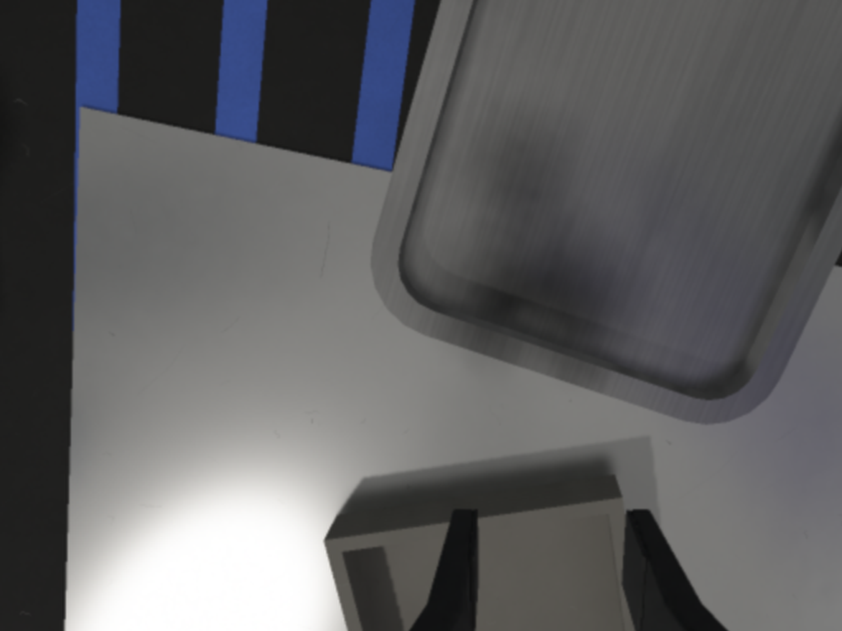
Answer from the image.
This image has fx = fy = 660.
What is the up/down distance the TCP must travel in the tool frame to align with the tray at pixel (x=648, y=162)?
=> 7.7 centimeters up
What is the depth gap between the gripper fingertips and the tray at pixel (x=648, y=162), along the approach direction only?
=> 6.8 centimeters
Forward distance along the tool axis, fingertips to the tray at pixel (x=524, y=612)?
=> 6.9 centimeters
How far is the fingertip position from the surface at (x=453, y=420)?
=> 7.7 centimeters
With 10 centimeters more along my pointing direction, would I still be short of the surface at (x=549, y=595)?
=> nope
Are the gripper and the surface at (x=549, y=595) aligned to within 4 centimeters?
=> nope
